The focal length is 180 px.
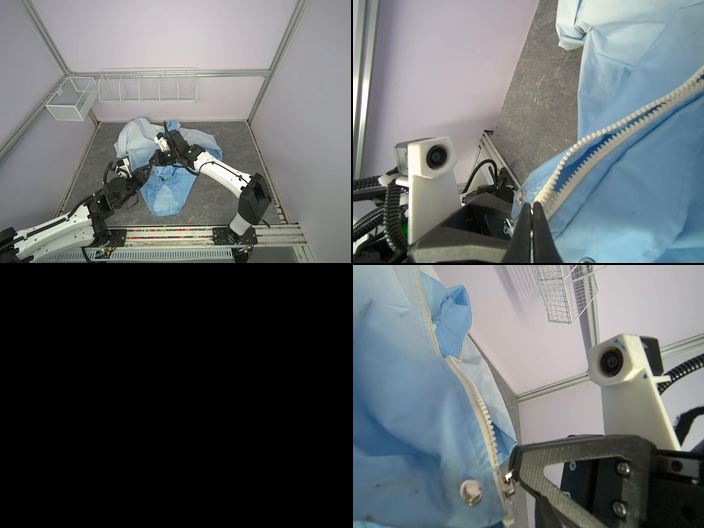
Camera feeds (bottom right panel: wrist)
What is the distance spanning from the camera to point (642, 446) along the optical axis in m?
0.11

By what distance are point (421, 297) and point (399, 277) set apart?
0.111 ft

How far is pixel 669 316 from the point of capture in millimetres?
705

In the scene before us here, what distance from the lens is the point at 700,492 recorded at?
92 mm

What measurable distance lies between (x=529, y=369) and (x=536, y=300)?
0.946ft

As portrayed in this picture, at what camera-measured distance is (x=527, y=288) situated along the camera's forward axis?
565mm

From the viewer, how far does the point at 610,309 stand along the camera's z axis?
646mm

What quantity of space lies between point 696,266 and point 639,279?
146mm

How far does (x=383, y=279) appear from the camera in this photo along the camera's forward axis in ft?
0.69

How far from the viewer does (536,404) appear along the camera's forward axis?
93.2cm

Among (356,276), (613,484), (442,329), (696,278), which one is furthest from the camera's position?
(696,278)

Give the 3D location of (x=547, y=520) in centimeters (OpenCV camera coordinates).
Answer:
(0.7, 4.5, 7.2)

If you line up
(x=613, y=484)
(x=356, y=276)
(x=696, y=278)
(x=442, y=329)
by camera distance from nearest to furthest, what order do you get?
(x=613, y=484), (x=356, y=276), (x=442, y=329), (x=696, y=278)

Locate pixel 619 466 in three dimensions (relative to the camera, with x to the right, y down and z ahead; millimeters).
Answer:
(48, 36, 105)

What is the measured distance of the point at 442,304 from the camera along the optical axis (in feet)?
1.13

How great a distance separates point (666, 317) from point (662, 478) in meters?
0.77

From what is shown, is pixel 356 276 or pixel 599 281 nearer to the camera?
pixel 356 276

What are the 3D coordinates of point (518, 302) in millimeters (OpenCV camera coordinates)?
(-37, -275, 595)

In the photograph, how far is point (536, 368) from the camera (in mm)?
833

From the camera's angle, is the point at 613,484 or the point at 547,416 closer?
the point at 613,484

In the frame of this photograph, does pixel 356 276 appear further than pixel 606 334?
No

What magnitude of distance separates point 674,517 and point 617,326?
0.71 metres

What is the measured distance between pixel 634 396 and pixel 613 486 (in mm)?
65
